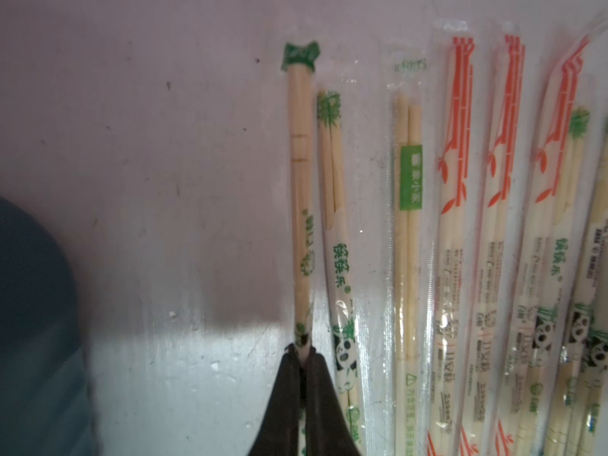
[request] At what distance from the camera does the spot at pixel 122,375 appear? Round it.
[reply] Its depth is about 4 inches.
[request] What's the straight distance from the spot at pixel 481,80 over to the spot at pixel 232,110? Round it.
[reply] Roughly 4 inches.
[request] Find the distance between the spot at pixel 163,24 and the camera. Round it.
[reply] It's about 4 inches away.
